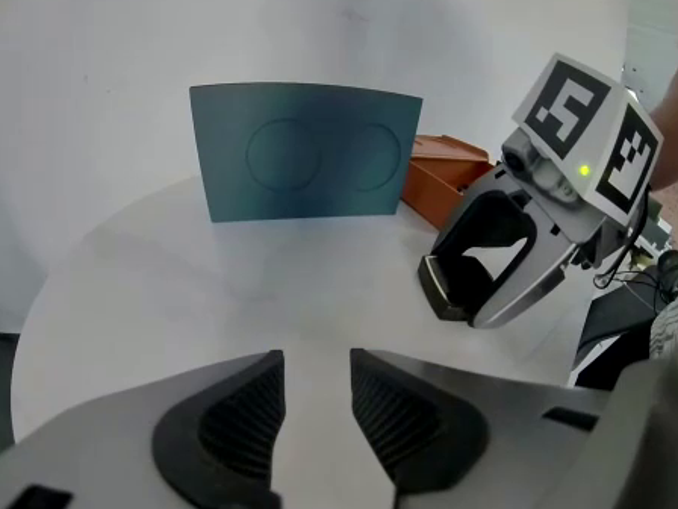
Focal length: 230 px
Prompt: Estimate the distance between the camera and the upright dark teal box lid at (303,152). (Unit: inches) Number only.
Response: 9.1

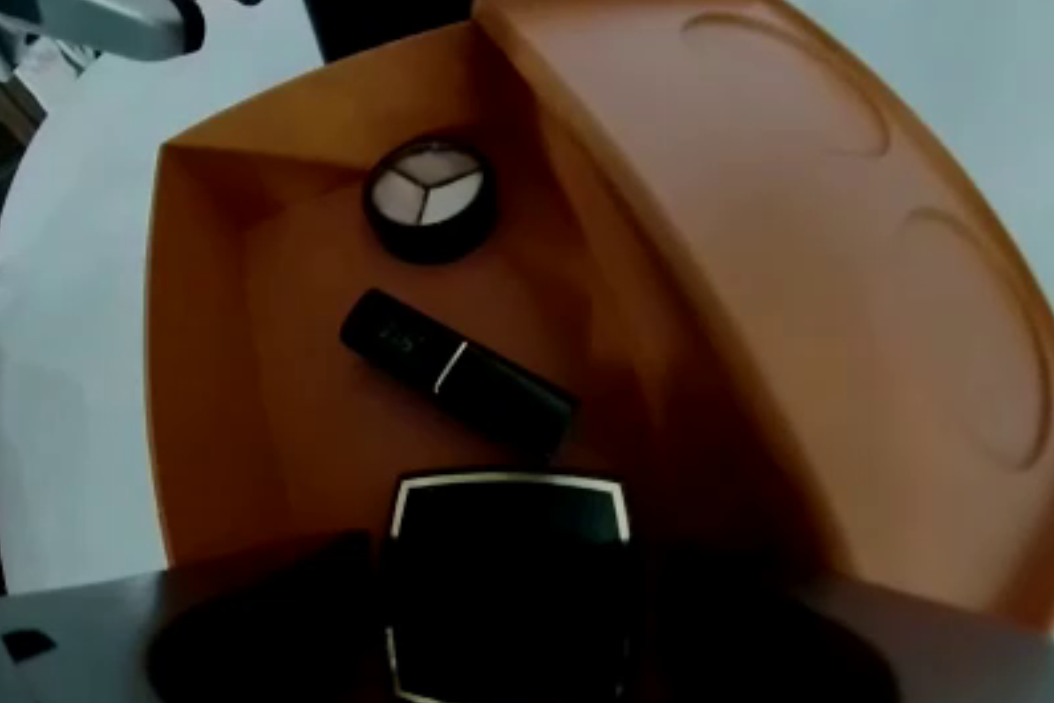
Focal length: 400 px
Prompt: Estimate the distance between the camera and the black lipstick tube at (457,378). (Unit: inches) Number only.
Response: 4.3

